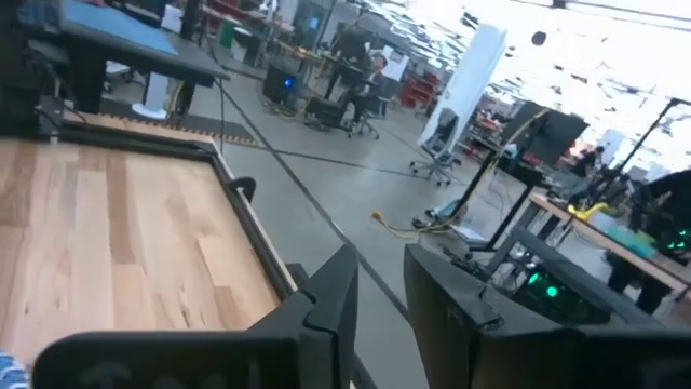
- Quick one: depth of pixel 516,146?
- 117.7 inches
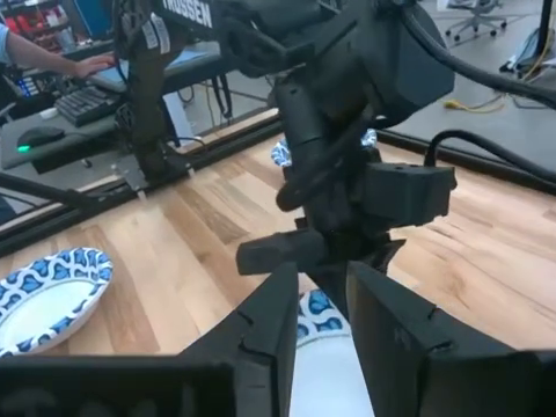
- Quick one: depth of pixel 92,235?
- 25.6 inches
